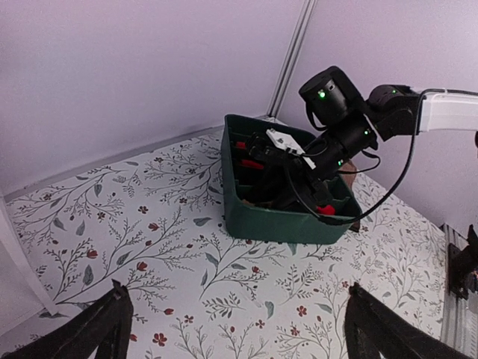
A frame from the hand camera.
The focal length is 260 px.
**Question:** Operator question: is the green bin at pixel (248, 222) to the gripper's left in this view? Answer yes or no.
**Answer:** No

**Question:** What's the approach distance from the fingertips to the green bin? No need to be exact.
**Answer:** 25 cm

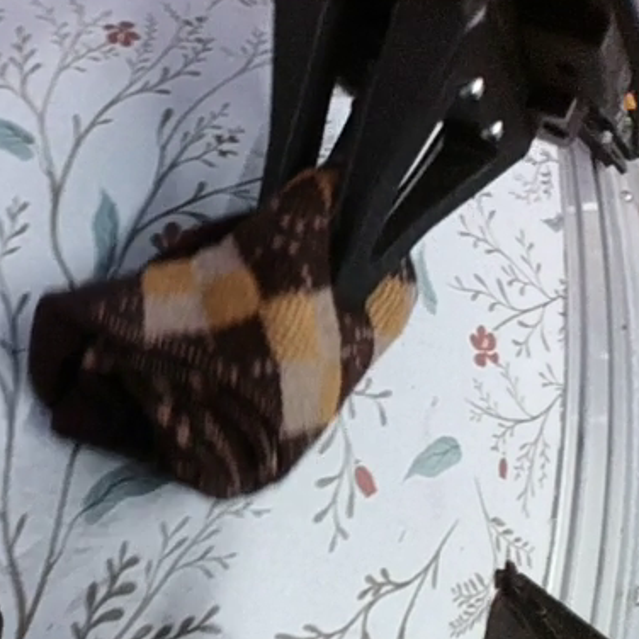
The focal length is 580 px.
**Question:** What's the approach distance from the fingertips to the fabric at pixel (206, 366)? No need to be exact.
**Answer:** 4 cm

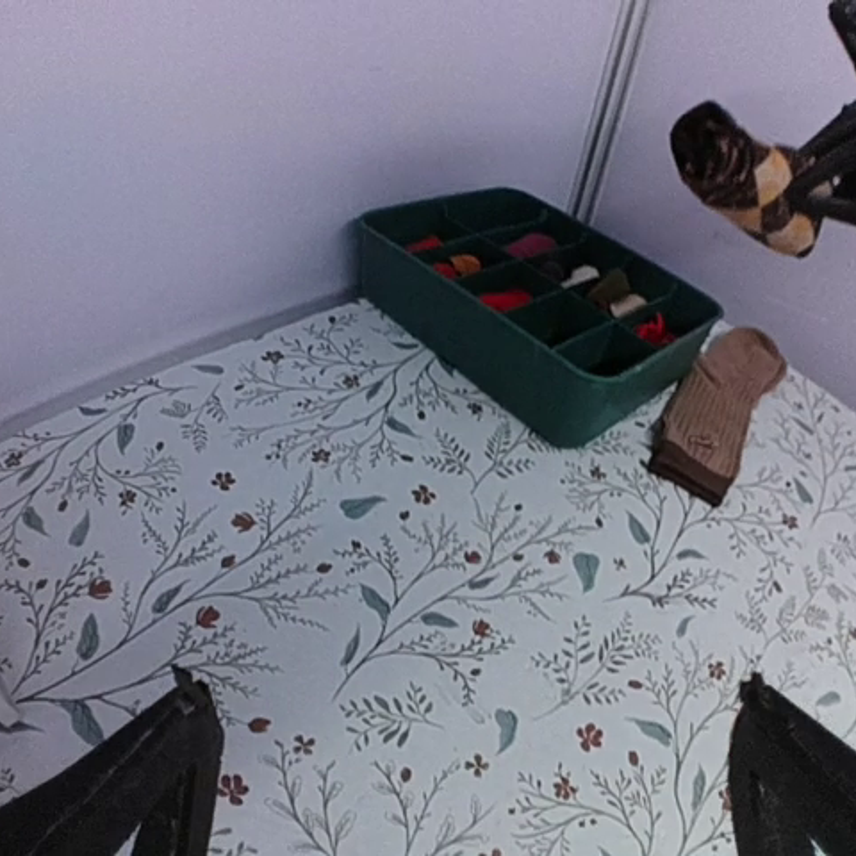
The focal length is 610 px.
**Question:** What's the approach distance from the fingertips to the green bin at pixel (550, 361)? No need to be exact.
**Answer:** 36 cm

